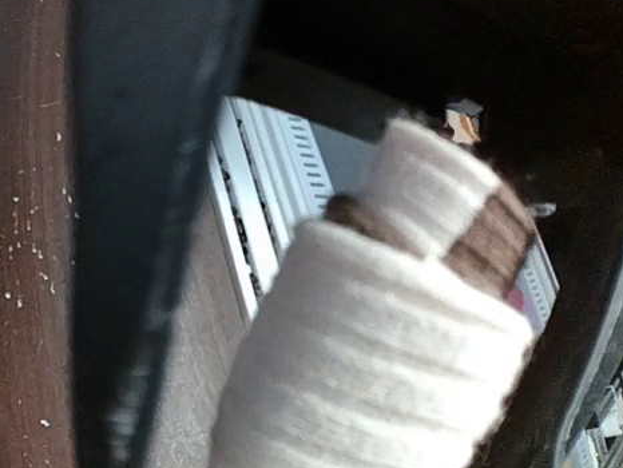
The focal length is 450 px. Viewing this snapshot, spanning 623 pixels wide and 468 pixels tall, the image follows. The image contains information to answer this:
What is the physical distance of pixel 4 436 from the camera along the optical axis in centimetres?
20.1

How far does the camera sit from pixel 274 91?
0.289ft

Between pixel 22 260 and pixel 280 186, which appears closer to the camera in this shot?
pixel 22 260

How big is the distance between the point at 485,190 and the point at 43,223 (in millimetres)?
299

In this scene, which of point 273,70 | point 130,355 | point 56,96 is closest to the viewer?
point 130,355

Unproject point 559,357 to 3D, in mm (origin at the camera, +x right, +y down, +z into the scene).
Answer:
(36, 17, 56)

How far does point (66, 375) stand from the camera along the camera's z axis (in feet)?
0.783

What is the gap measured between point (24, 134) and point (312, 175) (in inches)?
10.30

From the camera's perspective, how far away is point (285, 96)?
8.9 cm

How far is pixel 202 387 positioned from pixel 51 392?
10.2 cm

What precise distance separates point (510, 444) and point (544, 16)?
63 mm

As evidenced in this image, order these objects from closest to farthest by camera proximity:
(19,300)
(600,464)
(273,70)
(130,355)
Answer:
(130,355) → (273,70) → (19,300) → (600,464)

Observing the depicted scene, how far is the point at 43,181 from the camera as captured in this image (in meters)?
0.279

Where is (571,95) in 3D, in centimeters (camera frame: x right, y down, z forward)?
(4.5, -2.4, 6.7)

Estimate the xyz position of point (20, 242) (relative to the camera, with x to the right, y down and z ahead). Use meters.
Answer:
(-0.191, 0.005, 0.253)

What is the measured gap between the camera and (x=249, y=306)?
1.111 feet

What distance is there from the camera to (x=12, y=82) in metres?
0.291

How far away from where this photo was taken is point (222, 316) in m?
0.321

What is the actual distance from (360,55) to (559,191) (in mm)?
43

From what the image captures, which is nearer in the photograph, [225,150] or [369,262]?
[369,262]

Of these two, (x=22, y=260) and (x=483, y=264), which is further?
(x=22, y=260)

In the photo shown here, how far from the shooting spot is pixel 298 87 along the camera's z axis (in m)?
0.086
